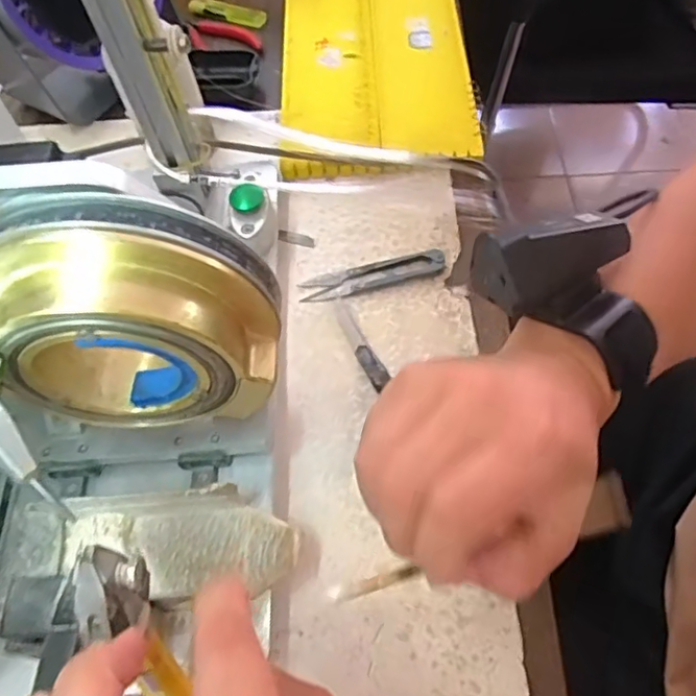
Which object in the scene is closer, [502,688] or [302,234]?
[502,688]

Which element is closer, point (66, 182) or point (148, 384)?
point (66, 182)

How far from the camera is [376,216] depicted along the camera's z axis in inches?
18.55

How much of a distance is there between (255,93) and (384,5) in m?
0.160

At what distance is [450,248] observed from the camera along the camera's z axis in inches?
17.89

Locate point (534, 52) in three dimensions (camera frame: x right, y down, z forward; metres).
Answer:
(0.255, -0.404, 0.825)

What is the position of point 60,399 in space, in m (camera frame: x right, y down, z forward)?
(-0.118, 0.020, 0.267)

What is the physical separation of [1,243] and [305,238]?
27.4 cm

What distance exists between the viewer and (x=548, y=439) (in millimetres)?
228

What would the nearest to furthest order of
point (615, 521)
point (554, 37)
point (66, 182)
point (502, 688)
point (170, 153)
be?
1. point (615, 521)
2. point (66, 182)
3. point (502, 688)
4. point (170, 153)
5. point (554, 37)

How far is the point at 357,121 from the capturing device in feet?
1.670

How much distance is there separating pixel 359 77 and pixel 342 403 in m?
0.306

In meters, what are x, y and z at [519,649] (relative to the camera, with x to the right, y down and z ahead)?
(0.088, 0.153, 0.324)

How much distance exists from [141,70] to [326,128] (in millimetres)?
175

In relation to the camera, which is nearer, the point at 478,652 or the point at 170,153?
the point at 478,652

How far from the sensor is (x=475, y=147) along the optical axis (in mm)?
490

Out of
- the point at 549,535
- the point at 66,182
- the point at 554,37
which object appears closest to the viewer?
the point at 66,182

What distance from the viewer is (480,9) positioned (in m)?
0.823

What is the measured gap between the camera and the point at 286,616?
34.3 centimetres

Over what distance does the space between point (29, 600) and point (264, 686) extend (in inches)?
3.60

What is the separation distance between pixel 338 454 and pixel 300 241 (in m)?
0.170

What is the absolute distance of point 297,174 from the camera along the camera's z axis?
0.495m

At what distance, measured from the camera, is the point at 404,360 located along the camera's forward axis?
1.362 ft
